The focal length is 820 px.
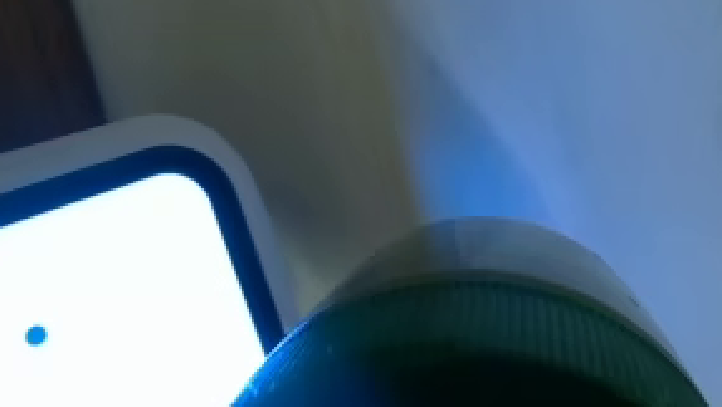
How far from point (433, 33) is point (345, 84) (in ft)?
0.101

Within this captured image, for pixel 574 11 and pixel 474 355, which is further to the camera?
pixel 574 11

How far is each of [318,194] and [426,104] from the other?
1.77 inches

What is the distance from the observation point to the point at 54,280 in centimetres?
17.5

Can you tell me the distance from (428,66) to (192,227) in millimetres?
72

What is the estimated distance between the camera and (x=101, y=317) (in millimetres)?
180

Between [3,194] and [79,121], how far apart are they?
11.0 centimetres

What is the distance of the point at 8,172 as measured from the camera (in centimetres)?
17.2

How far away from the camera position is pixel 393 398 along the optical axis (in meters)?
0.070

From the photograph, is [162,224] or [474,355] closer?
[474,355]

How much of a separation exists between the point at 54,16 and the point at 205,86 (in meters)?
0.059

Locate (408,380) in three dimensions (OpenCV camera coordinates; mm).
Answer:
(4, 15, 70)

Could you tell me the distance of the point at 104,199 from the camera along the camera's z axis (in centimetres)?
18.1

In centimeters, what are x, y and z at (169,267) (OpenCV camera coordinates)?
(-4.2, 1.4, 18.9)

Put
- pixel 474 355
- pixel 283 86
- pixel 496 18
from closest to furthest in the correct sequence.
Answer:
pixel 474 355, pixel 496 18, pixel 283 86

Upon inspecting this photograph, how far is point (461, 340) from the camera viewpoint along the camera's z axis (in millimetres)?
71

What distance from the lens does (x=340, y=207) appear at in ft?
0.771

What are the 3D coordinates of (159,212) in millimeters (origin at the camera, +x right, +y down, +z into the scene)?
(-44, 2, 188)

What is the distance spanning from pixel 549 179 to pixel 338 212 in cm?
6.5

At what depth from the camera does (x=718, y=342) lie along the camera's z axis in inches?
7.16

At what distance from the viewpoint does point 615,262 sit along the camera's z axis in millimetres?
192

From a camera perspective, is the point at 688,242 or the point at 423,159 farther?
the point at 423,159

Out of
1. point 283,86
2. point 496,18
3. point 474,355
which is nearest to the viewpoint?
point 474,355
